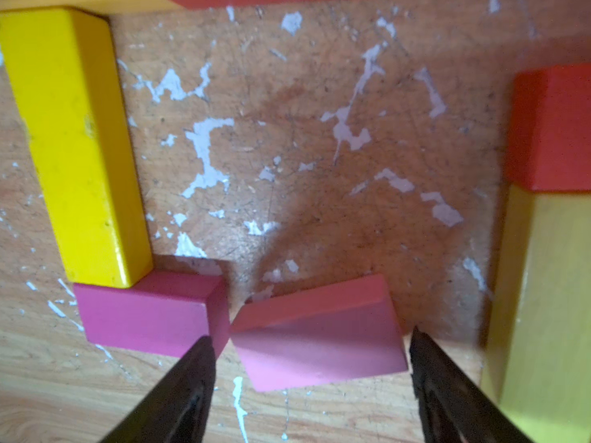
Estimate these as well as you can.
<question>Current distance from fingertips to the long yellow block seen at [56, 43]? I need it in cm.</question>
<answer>12.5 centimeters</answer>
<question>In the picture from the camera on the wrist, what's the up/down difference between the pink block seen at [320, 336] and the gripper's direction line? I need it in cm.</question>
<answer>0.4 centimeters up</answer>
